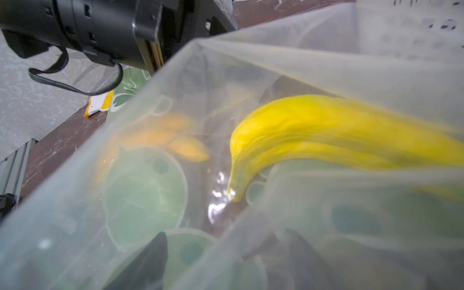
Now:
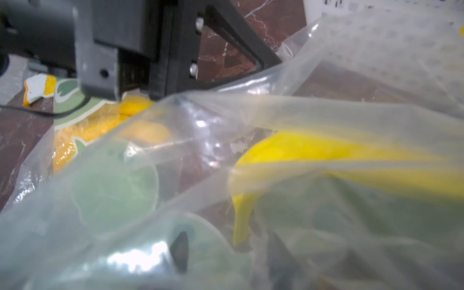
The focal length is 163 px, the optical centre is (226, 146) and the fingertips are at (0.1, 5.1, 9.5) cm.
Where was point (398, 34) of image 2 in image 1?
out of view
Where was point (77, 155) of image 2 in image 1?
[118, 159]
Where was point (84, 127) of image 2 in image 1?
[128, 135]
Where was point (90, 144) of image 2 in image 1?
[130, 150]
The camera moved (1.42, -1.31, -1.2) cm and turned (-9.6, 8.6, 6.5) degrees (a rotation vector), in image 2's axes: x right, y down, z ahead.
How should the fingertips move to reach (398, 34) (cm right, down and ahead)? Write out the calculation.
In image 1: out of view, so can't triangulate
Depth by eye ~ 11.8 cm
Right of the camera ~ 12.5 cm
Down from the camera ~ -7.5 cm
Offset = (right, down, depth) - fingertips = (12.5, -7.5, 11.8) - (0.1, 5.1, 9.5) = (12.4, -12.6, 2.3) cm
Would closing now pinch that exact spot? no
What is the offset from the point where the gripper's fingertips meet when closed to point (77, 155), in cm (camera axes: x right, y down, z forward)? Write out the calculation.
In image 1: (118, 159)
Lens distortion: small
With the camera's turn undone = (118, 159) rotated by (9.6, -8.6, -6.5) degrees = (80, 147)
Parallax in y = 147 - 155 = -8 px, too small to triangulate
Depth by eye ~ 18.7 cm
Right of the camera = (x - centre x) * depth / focal length = (77 - 226) * 18.7 / 163 = -17.1 cm
Down from the camera = (y - centre y) * depth / focal length = (155 - 146) * 18.7 / 163 = 1.0 cm
Offset = (right, down, depth) - fingertips = (-17.1, 1.0, 18.7) - (0.1, 5.1, 9.5) = (-17.2, -4.1, 9.2) cm
Would closing now pinch that exact spot? no
